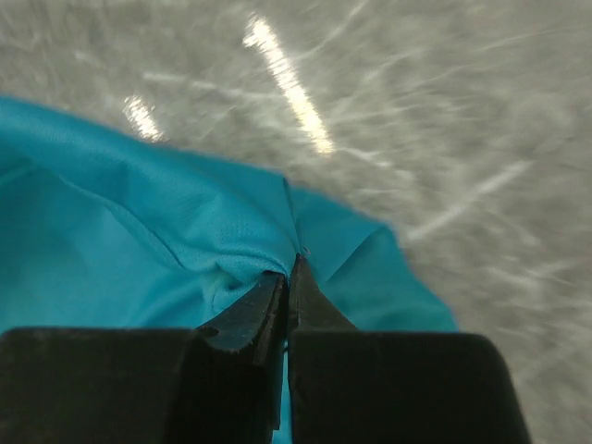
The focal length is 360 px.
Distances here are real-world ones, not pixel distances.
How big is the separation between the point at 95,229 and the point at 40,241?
3.8 centimetres

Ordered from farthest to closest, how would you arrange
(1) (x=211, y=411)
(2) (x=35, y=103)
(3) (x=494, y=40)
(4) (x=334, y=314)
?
(2) (x=35, y=103)
(3) (x=494, y=40)
(4) (x=334, y=314)
(1) (x=211, y=411)

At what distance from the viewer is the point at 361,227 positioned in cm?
20.9

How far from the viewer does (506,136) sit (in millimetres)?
205

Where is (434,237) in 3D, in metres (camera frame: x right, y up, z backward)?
(0.077, -0.010, -0.214)

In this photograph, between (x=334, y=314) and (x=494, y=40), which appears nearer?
(x=334, y=314)

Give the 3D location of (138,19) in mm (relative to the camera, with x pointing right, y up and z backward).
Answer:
(-97, 117, -211)

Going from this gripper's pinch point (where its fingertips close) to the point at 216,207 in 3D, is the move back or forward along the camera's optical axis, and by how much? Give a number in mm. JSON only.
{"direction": "forward", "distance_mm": 25}

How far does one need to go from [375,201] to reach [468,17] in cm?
11.4

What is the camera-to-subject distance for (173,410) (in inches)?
1.19

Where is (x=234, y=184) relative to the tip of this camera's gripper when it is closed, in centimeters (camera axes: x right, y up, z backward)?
(-3.2, 3.8, -4.9)

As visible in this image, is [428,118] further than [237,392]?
Yes

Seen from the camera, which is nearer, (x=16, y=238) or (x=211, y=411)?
(x=211, y=411)

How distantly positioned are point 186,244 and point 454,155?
15.6 centimetres

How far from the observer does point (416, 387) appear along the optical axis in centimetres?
3.1

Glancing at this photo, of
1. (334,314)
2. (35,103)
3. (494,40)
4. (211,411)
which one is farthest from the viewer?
(35,103)

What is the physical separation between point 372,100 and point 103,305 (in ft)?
0.671

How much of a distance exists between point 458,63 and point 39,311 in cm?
29.5

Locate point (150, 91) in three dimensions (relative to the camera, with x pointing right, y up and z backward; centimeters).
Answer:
(-9.1, 7.7, -21.5)

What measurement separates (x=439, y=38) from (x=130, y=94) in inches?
7.17

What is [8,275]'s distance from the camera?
0.743 feet

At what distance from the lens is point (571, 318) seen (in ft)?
0.701

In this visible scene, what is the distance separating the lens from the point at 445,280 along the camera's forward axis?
8.51 inches

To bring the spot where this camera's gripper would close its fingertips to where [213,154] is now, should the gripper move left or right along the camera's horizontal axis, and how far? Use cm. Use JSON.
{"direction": "left", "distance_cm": 4.8}

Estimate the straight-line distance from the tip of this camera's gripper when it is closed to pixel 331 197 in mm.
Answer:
76

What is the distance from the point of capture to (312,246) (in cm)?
19.8

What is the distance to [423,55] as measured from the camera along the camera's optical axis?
0.203 meters
